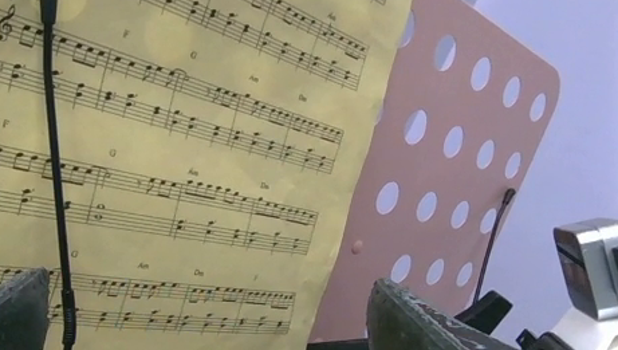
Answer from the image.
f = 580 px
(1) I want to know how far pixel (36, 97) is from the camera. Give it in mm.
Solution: 183 mm
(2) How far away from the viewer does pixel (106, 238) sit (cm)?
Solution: 21.1 cm
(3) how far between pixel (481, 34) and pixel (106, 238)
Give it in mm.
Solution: 246 mm
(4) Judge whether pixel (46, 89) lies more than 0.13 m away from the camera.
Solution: Yes
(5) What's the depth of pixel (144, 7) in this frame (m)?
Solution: 0.203 m
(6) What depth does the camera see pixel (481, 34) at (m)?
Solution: 0.352 m
